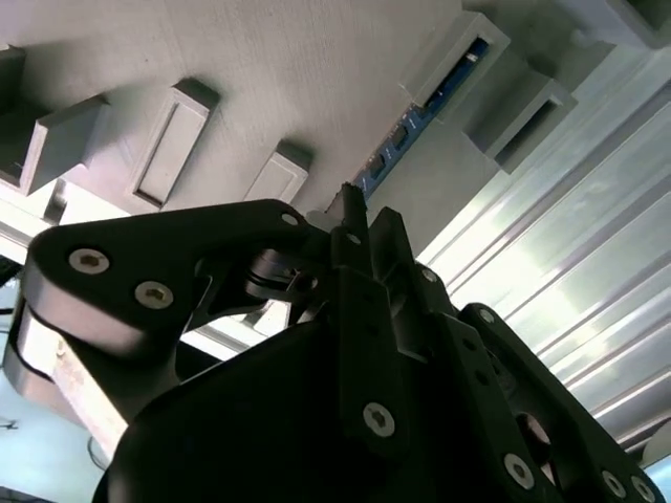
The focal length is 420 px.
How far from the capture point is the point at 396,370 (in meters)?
0.079

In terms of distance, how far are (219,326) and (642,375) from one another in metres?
0.275

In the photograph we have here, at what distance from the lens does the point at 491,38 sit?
0.139 metres

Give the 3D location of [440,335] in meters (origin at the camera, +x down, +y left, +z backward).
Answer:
(0.020, -0.025, -0.096)

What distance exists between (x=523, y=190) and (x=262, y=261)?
0.485 ft

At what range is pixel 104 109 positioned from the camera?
0.578ft

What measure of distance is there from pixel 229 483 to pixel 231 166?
0.155 metres

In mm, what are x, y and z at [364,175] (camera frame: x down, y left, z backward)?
(-32, -13, -181)

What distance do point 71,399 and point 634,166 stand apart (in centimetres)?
23.3

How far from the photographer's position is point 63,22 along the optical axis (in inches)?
6.26

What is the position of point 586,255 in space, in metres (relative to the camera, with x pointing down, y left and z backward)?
(0.004, -0.135, -0.220)

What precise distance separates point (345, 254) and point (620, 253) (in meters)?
0.182

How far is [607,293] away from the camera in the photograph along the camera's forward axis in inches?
9.22

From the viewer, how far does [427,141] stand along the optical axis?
0.183 meters

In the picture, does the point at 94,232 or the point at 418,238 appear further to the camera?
the point at 418,238

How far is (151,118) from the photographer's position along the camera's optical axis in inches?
7.04

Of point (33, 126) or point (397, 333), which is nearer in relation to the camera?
point (397, 333)

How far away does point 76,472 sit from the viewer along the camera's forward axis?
5.382ft

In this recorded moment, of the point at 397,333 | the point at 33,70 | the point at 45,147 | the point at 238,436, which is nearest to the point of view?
the point at 238,436

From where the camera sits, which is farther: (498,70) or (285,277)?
(498,70)

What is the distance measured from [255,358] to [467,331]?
0.174 feet

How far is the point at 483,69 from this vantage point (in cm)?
14.4

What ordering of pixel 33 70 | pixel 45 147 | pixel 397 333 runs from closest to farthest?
pixel 397 333
pixel 45 147
pixel 33 70
